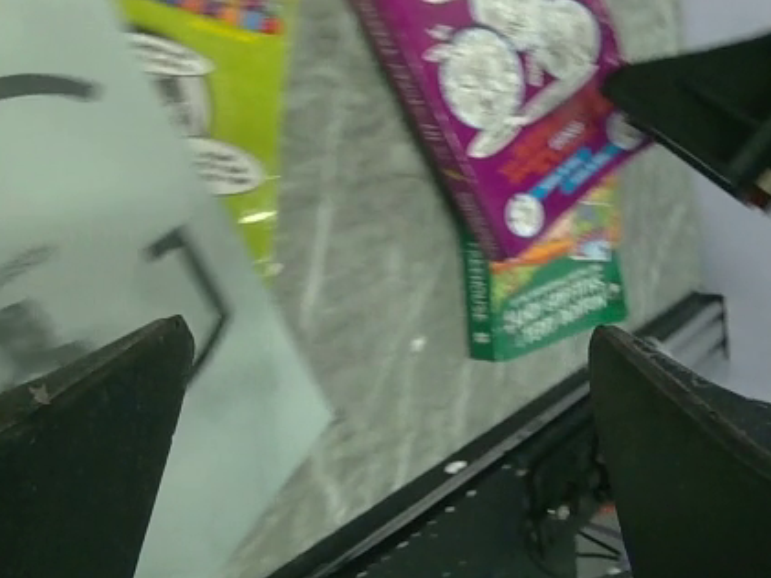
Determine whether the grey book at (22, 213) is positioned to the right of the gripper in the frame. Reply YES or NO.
NO
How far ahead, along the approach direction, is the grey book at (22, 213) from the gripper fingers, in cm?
4.5cm
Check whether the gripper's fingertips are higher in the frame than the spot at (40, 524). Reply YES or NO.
YES
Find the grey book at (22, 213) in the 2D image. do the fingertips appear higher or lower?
lower
